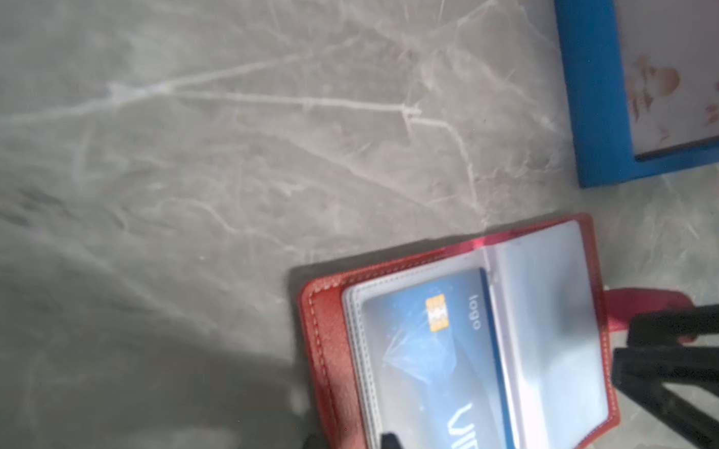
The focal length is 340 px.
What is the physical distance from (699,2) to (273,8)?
19.2 centimetres

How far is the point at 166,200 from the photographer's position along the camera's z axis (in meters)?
0.09

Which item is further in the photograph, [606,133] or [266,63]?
[606,133]

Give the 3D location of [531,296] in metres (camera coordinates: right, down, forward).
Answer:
(0.072, 0.029, 0.143)

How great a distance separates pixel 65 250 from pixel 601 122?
0.22m

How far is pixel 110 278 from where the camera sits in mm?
83

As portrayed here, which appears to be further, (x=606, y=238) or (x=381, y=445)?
(x=606, y=238)

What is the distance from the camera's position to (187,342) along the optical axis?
0.291 feet

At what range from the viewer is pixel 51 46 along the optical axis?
8.5 cm

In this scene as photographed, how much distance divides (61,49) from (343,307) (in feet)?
0.31

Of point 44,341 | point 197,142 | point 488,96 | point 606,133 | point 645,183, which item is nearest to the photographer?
point 44,341

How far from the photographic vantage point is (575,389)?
0.502ft

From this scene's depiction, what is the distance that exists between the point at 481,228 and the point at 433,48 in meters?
0.07

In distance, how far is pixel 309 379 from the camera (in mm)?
103

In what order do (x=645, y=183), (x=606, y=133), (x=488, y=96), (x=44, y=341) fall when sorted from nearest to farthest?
(x=44, y=341) < (x=488, y=96) < (x=606, y=133) < (x=645, y=183)

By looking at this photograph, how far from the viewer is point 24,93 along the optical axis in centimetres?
8.1

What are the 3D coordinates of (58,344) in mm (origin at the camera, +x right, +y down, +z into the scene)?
(-70, 26, 76)

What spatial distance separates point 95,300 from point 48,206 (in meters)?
0.02

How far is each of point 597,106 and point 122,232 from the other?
213 mm

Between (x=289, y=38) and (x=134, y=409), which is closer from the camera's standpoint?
(x=134, y=409)

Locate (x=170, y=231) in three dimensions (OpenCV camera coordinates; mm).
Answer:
(-51, 2, 91)

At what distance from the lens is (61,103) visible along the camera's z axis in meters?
0.08

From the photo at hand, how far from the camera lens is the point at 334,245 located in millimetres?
113
